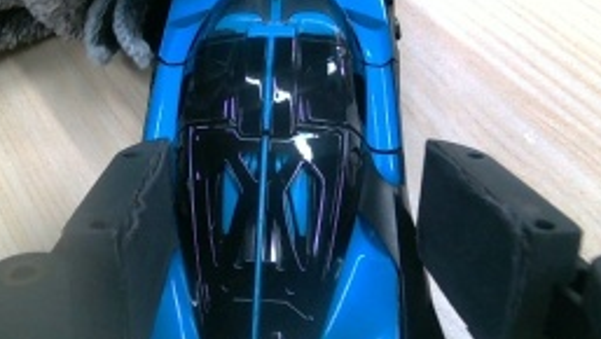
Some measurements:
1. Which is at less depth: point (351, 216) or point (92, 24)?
point (351, 216)
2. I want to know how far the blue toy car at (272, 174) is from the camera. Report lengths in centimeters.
8.9
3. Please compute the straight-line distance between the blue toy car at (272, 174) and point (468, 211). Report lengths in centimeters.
3.2
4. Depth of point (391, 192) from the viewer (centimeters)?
9.5
